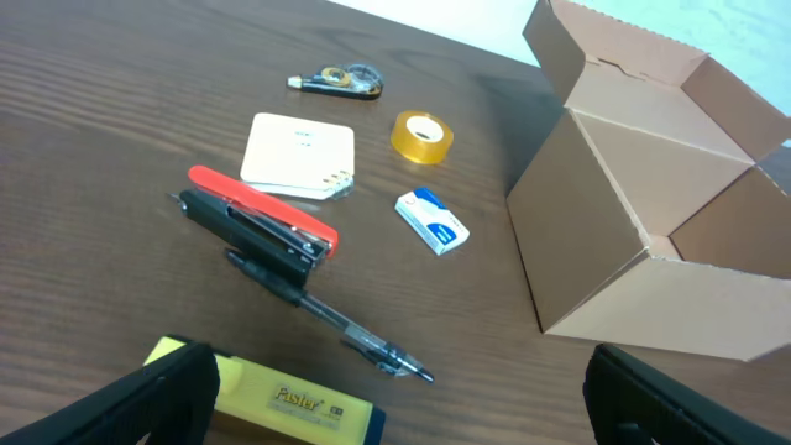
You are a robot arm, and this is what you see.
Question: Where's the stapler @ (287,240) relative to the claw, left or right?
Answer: left

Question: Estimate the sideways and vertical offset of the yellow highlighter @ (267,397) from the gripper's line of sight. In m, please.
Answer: left by 0.061 metres; down by 0.085 metres

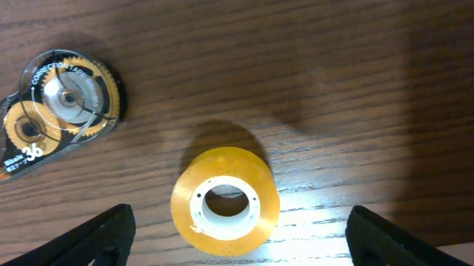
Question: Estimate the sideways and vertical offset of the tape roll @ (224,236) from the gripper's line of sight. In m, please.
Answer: left by 0.006 metres; down by 0.030 metres

